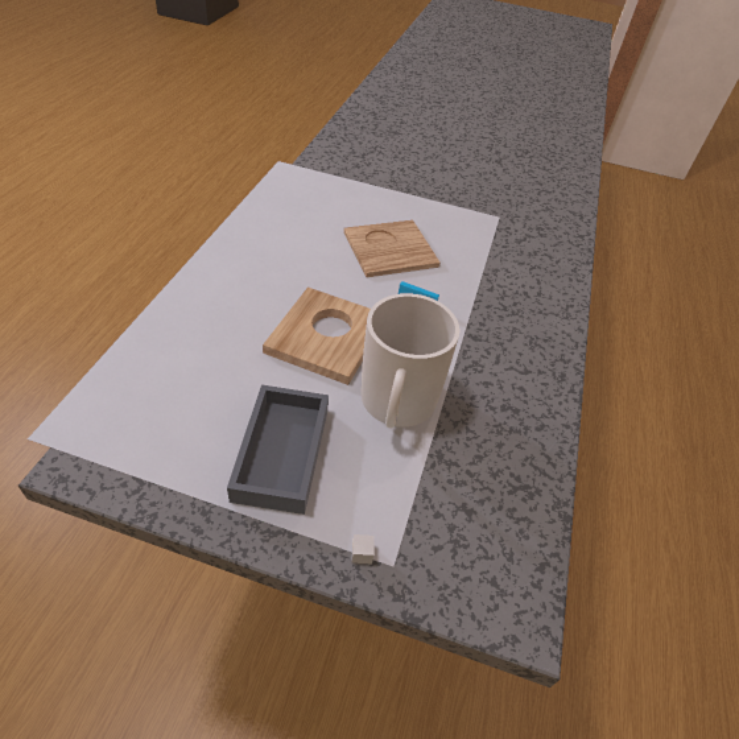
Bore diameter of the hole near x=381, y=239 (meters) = 0.046
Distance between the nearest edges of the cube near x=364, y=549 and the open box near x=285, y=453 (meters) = 0.053
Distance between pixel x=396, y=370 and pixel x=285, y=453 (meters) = 0.142
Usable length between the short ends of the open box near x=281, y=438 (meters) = 0.114
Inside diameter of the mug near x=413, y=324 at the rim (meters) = 0.084
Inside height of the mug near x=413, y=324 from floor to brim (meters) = 0.109
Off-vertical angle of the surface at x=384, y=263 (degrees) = 88
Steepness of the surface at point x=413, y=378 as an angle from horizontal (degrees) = 89
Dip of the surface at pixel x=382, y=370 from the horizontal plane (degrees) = 89
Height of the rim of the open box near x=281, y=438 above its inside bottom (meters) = 0.020
